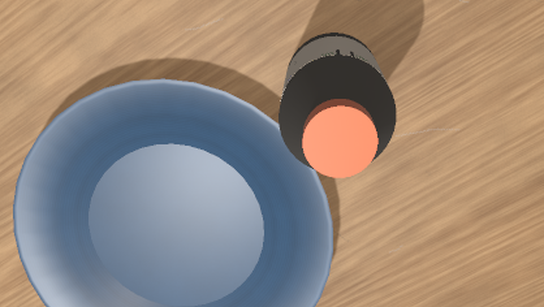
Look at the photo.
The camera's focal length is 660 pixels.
distance camera the bottle seen at (336,106)
(A) 10.4 inches (B) 2.4 inches (C) 5.0 inches (D) 1.1 inches
(A) 10.4 inches
Can you tell me which is farther away, the spot at pixel (18,279) or the spot at pixel (359,17)?
(A) the spot at pixel (359,17) (B) the spot at pixel (18,279)
(B) the spot at pixel (18,279)
how far away is the plate seen at (172,226) from the camera in this shot
(A) 69.9 inches (B) 34.0 inches (C) 16.5 inches
(C) 16.5 inches
The spot at pixel (80,30) — depth?
(A) 8.2 inches (B) 4.4 inches (C) 15.3 inches (D) 28.6 inches
(C) 15.3 inches
From where this photo was taken, how far away is the spot at pixel (353,39)?
(A) 6.9 inches (B) 1.6 inches (C) 14.5 inches (D) 3.3 inches
(C) 14.5 inches
need distance the plate seen at (172,226) to the bottle seen at (336,106)
(A) 4.7 inches (B) 18.8 inches (C) 7.5 inches (D) 11.9 inches
(C) 7.5 inches
The spot at pixel (185,187) — depth?
(A) 5.3 inches (B) 7.7 inches (C) 16.2 inches (D) 11.2 inches
(C) 16.2 inches
How much distance separates the camera from the spot at pixel (72,96)?
(A) 55.1 inches (B) 29.5 inches (C) 15.8 inches
(C) 15.8 inches
